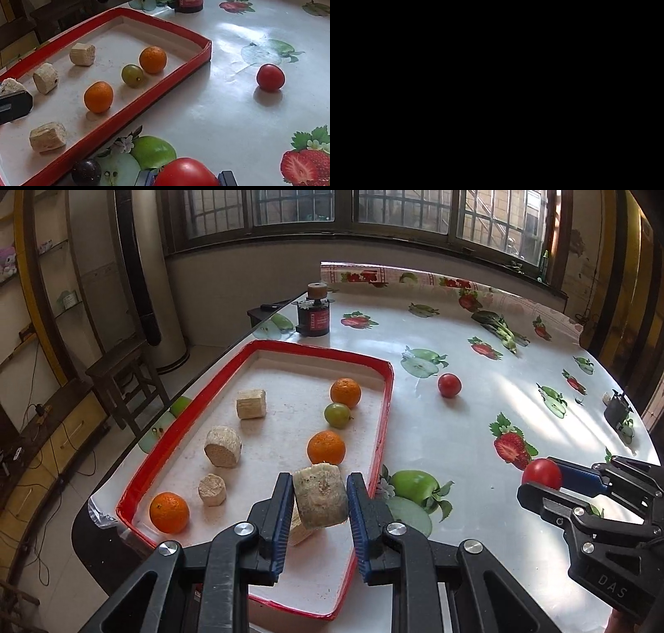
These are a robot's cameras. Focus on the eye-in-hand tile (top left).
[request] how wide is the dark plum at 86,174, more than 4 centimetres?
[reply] No.
